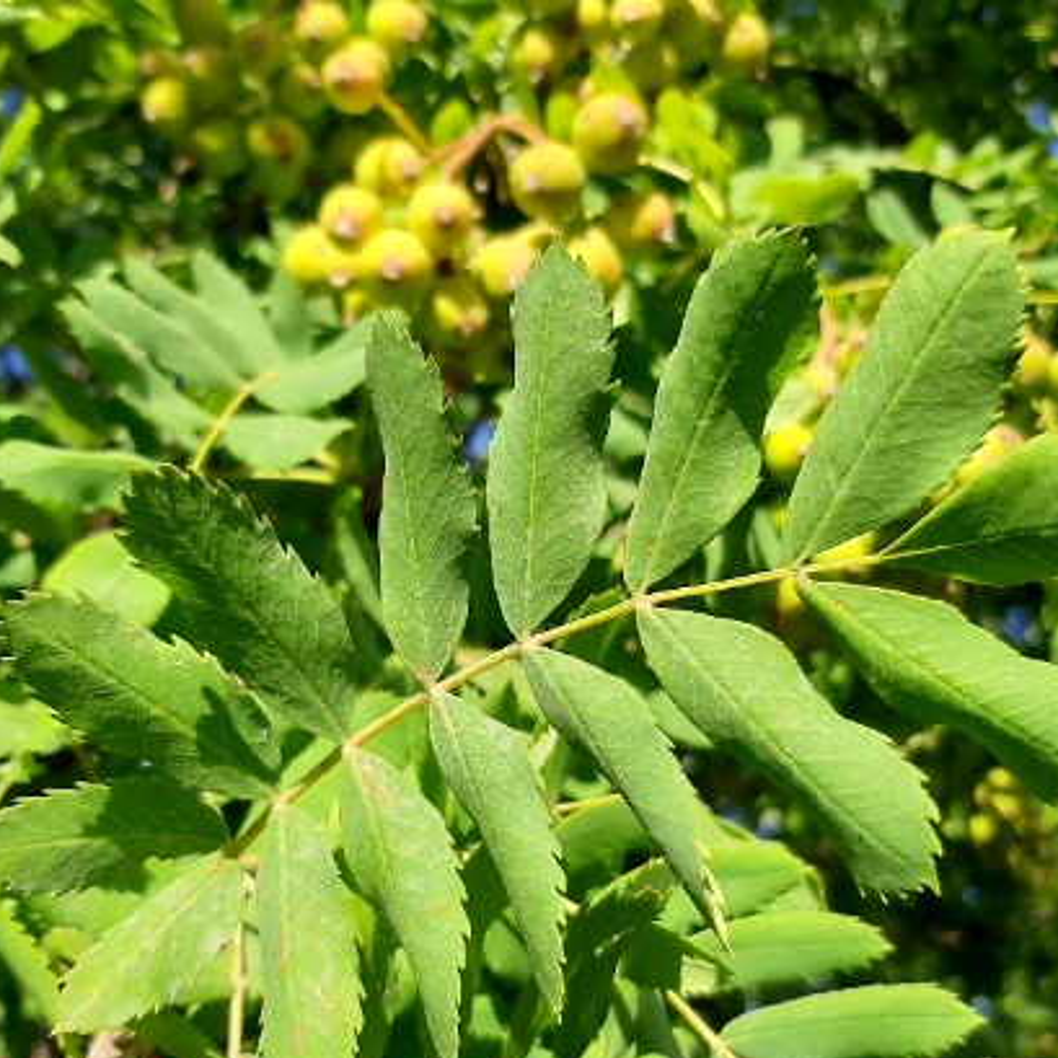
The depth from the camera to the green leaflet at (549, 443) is 31 centimeters.
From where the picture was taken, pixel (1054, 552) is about 29 centimeters away.
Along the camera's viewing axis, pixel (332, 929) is 31 centimeters out.
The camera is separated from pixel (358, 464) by 45 centimeters.
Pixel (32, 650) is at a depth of 31 centimeters.
